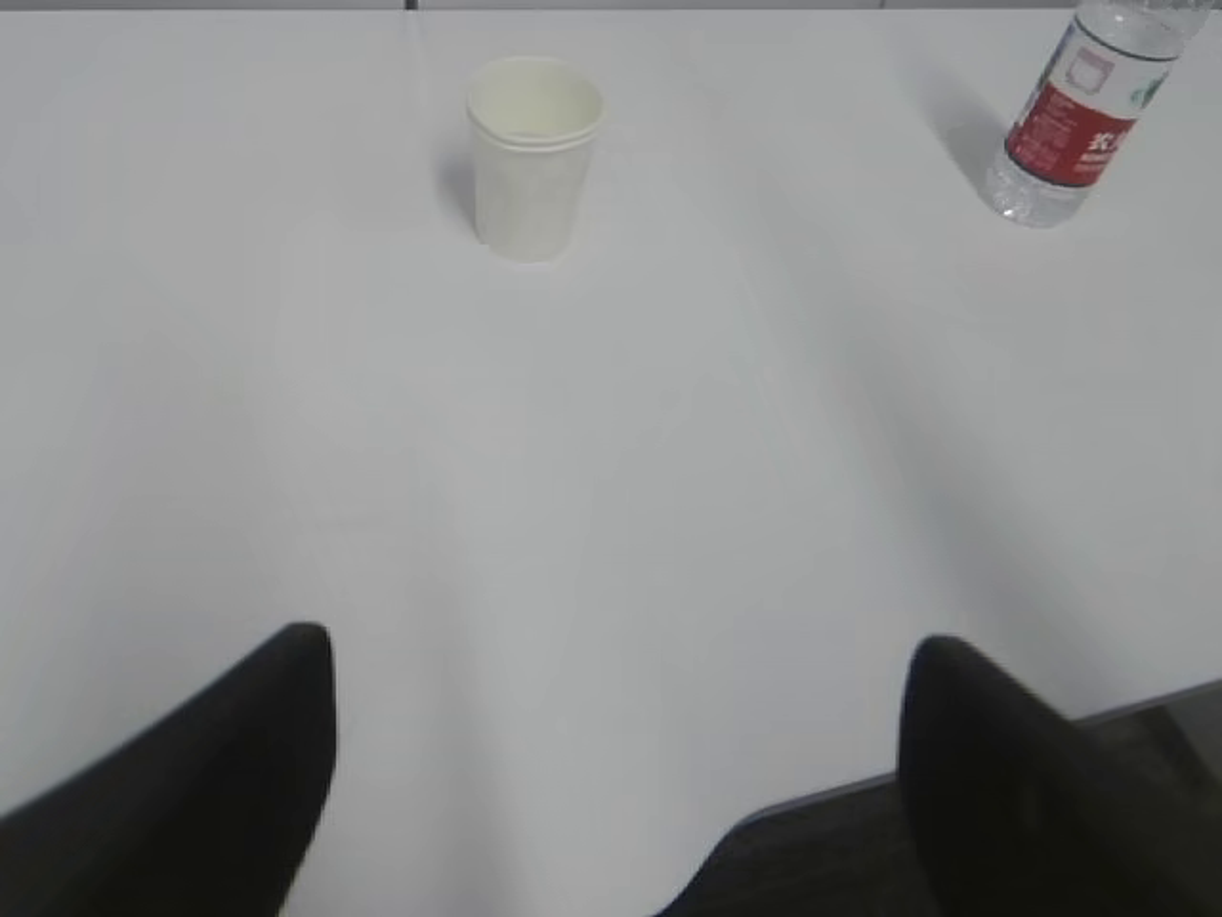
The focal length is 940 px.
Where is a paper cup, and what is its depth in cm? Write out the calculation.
Position in the image: (537, 155)
Endpoints: (496, 251), (548, 57)
Apparent span = sqrt((548 - 496)^2 + (251 - 57)^2) = 201 px
True span ≈ 10.1 cm
Distance = focal length * true span / apparent span = 940 * 10.1 / 201 = 47.2 cm
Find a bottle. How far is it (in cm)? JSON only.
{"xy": [1079, 115], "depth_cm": 51.6}
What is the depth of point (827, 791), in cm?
34.7
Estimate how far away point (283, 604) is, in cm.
36.5
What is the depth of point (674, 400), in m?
0.456
